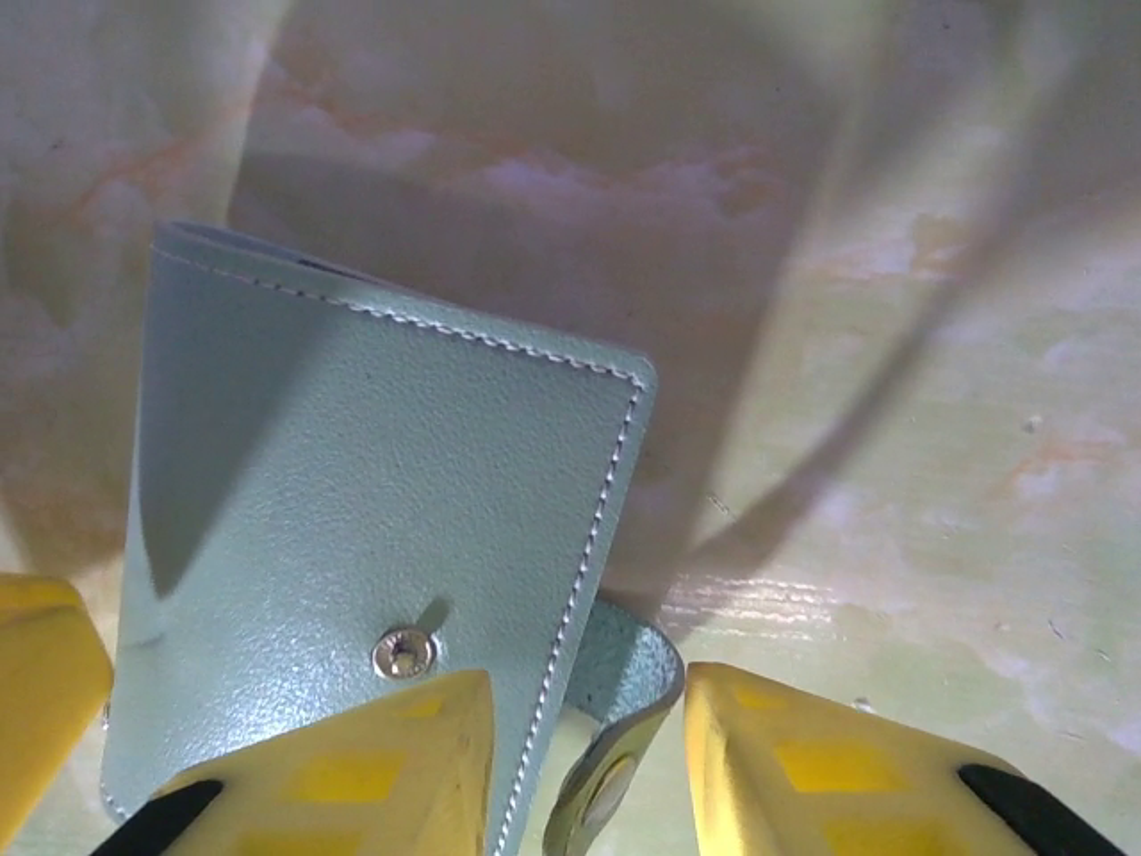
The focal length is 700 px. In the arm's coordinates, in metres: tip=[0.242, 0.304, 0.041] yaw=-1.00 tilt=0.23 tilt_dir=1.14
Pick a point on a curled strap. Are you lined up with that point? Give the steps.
Curled strap: at (624, 687)
Where the gripper would land: (605, 609)
Gap right in the image ≈ 0.004 m
Gap up in the image ≈ -0.012 m
Image right, in the arm's axes = (cos(yaw), sin(yaw)) = (cos(-1.00), sin(-1.00)) = (0.540, -0.841)
Image up, in the arm's axes = (-sin(yaw), cos(yaw)) = (0.841, 0.540)
Move = gap right × image right + gap up × image up = 0.004 × (0.540, -0.841) + (-0.012) × (0.841, 0.540) = (-0.008, -0.010) m
Goal = tip + move = (0.242, 0.304) + (-0.008, -0.010) = (0.234, 0.294) m
Length of the move = √((-0.008)² + (-0.010)²) = 0.013 m
Lined up (within 0.02 m)? 0.013 < 0.02, so yes
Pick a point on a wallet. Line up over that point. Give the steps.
Wallet: at (375, 482)
Where the gripper would land: (605, 609)
Gap right in the image ≈ -0.030 m
Gap up in the image ≈ 0.029 m
Image right, in the arm's axes = (cos(yaw), sin(yaw)) = (cos(-1.00), sin(-1.00)) = (0.540, -0.841)
Image up, in the arm's axes = (-sin(yaw), cos(yaw)) = (0.841, 0.540)
Move = gap right × image right + gap up × image up = -0.030 × (0.540, -0.841) + 0.029 × (0.841, 0.540) = (0.008, 0.041) m
Goal = tip + move = (0.242, 0.304) + (0.008, 0.041) = (0.250, 0.345) m
Length of the move = √(0.008² + 0.041²) = 0.042 m
Already lined up (within 0.02 m)? 0.042 ≥ 0.02, so no
